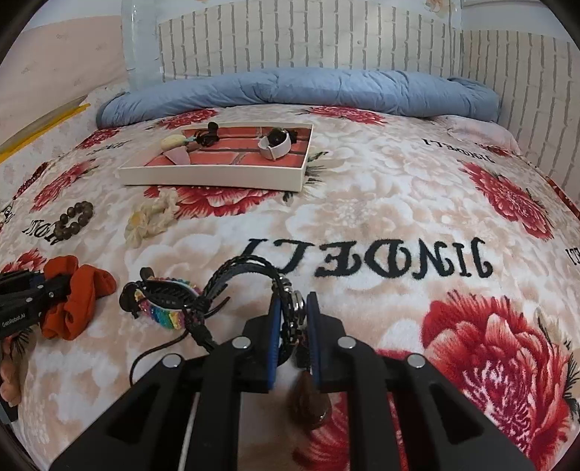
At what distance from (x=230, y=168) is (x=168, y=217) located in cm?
10.5

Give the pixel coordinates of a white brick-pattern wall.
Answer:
(310, 36)

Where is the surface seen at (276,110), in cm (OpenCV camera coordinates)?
(-4.7, -42.2, 69.3)

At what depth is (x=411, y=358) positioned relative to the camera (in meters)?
0.06

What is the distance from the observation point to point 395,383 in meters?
0.06

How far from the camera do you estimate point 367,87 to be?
2.333 ft

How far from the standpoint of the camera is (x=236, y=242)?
22.8 centimetres

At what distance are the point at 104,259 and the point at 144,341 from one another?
139 mm

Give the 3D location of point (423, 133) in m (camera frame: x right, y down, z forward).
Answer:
(0.406, -0.314, 0.566)

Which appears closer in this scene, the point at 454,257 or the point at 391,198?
the point at 454,257

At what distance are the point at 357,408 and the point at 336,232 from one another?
200mm

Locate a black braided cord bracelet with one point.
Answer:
(246, 268)

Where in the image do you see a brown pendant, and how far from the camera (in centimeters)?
(310, 404), 10.4 centimeters

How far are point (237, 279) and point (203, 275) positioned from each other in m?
0.03

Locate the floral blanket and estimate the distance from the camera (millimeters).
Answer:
[403, 204], 270 millimeters

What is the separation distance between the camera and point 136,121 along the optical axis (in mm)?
834

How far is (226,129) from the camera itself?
18.87 inches

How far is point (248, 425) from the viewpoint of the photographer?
0.10m

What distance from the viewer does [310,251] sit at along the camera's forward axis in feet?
0.71

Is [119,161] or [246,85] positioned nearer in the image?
[119,161]

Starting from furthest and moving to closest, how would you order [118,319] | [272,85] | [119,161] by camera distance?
[272,85] > [119,161] > [118,319]
